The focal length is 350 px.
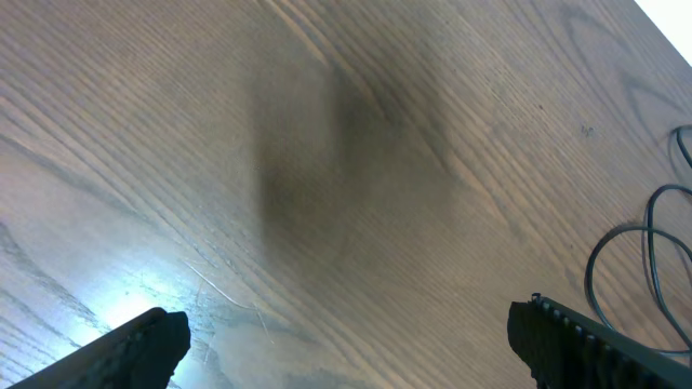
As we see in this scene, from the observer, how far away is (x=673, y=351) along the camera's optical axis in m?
0.383

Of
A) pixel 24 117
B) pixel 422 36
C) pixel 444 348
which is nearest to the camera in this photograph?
pixel 24 117

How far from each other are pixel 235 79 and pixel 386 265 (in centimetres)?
19.2

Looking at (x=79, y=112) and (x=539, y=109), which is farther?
(x=539, y=109)

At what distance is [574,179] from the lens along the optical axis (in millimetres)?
365

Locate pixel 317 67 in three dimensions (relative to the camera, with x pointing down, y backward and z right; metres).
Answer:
(-0.107, -0.293, -0.027)

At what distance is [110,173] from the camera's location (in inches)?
9.50

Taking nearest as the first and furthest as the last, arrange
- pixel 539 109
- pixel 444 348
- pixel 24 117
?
pixel 24 117, pixel 444 348, pixel 539 109

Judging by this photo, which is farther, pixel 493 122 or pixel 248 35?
pixel 493 122

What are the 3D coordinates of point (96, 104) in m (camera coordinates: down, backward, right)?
(-0.064, -0.242, -0.176)

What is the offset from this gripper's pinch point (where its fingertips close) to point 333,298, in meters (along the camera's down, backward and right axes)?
(0.048, -0.183, -0.011)

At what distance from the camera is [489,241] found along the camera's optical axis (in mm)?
327

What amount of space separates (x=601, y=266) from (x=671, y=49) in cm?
29.6

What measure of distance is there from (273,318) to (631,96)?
459 millimetres

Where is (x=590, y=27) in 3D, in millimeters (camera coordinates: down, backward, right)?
(-190, -393, 273)

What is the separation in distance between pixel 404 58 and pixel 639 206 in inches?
12.43

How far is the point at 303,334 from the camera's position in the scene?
269mm

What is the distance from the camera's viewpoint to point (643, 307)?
37.7 cm

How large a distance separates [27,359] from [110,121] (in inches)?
6.32

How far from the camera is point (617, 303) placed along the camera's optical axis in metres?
0.366

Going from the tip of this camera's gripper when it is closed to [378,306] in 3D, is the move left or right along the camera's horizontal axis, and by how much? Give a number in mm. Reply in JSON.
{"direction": "right", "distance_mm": 25}

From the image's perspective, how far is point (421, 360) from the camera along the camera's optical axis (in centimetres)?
29.5

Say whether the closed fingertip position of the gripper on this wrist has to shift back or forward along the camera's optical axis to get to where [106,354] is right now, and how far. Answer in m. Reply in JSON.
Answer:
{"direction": "back", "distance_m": 0.029}

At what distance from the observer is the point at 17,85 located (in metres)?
0.230

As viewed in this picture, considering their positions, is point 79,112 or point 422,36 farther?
point 422,36

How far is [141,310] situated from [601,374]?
0.858 feet

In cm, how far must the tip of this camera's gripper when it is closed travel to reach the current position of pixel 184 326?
4.4
